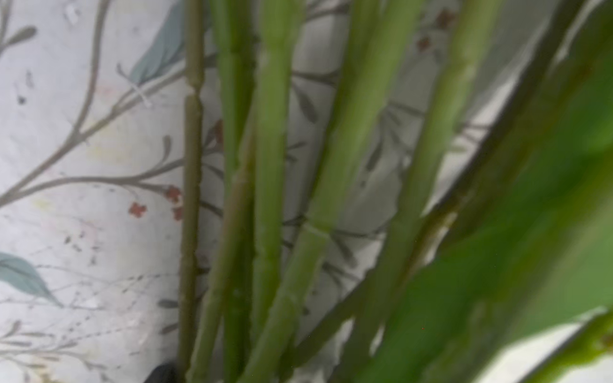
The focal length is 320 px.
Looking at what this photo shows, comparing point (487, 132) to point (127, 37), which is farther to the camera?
point (487, 132)

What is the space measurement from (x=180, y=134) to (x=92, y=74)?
0.022 meters

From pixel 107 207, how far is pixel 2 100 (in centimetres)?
3.2

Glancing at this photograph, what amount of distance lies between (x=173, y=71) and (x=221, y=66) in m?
0.011

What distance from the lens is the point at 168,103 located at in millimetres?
70

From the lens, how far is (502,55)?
0.083m

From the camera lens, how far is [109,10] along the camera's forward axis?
0.205ft

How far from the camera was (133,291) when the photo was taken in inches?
3.11

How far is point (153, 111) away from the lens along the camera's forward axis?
6.9cm

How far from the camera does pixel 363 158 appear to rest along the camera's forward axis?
0.270ft

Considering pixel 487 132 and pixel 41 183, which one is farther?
pixel 487 132

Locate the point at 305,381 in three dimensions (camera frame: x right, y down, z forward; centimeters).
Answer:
(-0.1, 5.4, 9.7)

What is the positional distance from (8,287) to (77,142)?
0.043 metres

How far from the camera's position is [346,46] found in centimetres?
7.4

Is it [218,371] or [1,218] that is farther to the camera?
[218,371]

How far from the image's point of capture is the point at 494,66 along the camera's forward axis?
0.273ft

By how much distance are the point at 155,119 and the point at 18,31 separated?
0.032 metres

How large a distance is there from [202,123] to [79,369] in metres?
0.076

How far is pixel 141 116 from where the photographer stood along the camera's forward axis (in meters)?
0.069

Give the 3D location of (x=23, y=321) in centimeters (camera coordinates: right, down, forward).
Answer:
(-7.7, 3.3, 7.4)

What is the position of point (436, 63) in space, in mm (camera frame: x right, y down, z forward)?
(28, -27, 80)
